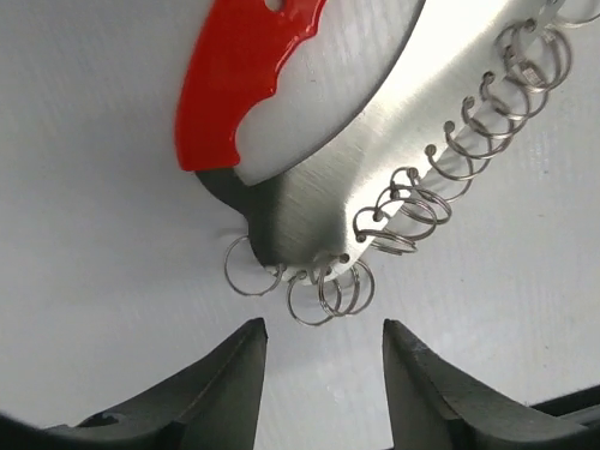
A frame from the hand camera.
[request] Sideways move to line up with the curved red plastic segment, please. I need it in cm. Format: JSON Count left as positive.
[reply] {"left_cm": 2.3}
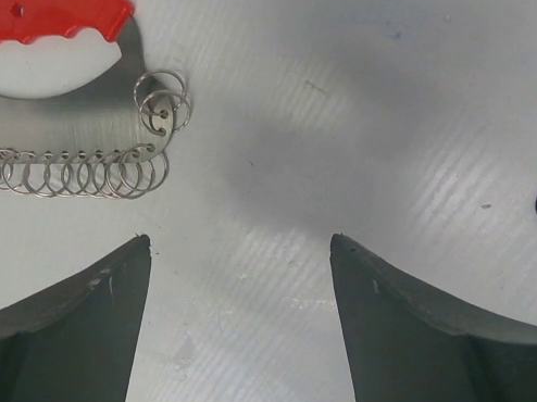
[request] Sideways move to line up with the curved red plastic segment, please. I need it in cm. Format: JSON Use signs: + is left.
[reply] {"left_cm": 10.2}
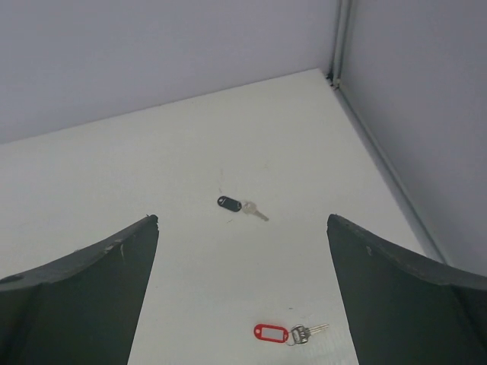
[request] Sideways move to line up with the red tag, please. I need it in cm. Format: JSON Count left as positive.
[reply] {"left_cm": -3.2}
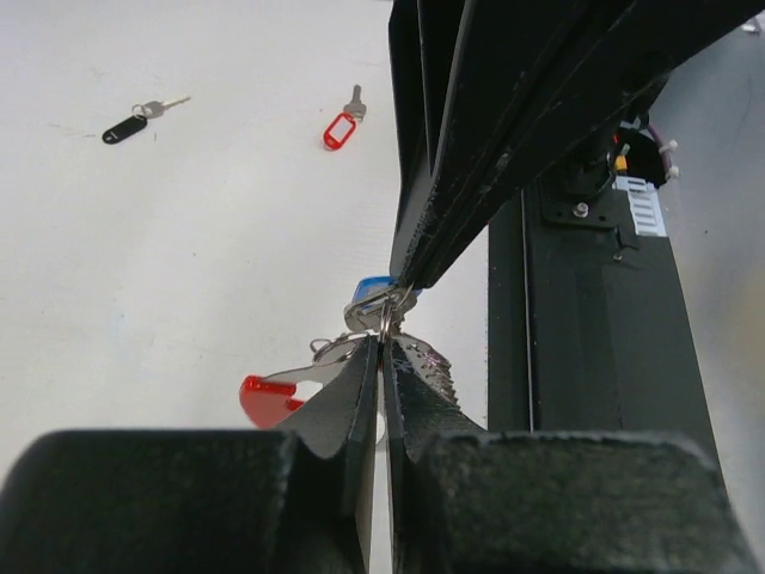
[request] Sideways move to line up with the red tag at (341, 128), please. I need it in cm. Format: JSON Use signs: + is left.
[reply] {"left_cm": 4.4}
